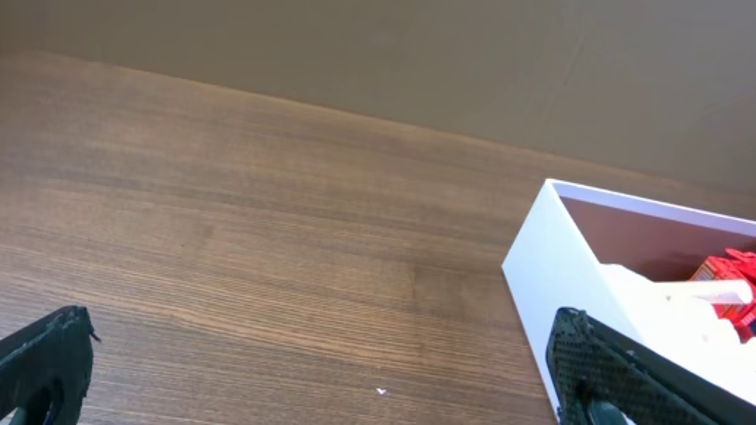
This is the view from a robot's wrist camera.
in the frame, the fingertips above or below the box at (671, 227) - Below
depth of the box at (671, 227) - 0.37m
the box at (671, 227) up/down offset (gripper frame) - Down by 0.14m
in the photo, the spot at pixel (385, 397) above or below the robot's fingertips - Below
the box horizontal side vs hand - Right
